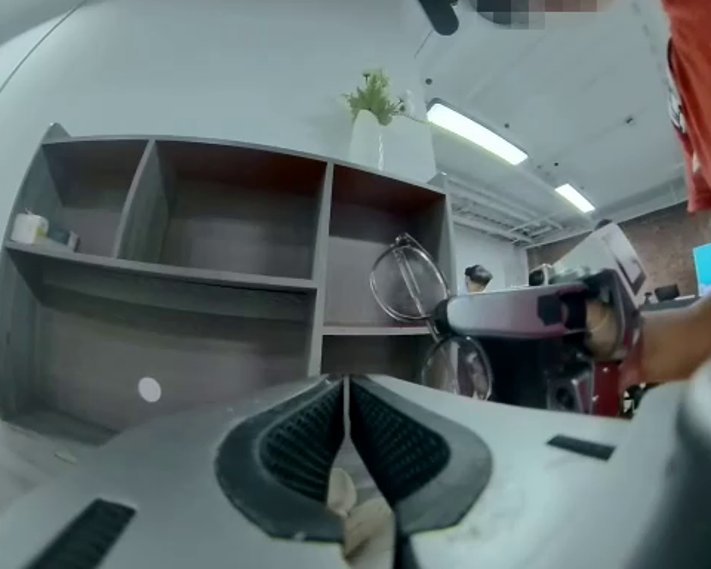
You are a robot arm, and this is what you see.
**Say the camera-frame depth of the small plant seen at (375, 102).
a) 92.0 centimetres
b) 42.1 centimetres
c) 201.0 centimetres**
b)

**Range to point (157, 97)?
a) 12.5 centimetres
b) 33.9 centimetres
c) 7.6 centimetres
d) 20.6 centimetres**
b)

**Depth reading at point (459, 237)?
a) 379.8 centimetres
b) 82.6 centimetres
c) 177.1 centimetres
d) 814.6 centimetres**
a)

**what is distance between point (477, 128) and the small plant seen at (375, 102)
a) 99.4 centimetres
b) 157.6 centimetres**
b)

